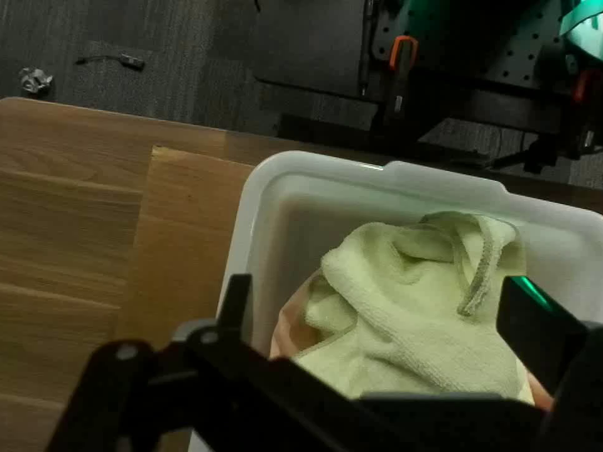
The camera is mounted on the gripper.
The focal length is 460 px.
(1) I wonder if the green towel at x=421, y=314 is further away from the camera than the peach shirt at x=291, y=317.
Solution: no
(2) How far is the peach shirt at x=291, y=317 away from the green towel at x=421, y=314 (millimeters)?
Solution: ~113 mm
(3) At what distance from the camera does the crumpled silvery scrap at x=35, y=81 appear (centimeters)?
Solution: ~141 cm
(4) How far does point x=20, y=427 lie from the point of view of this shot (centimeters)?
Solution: ~70 cm
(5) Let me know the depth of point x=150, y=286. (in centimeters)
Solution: ~42 cm
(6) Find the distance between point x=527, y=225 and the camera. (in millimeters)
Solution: ~337 mm
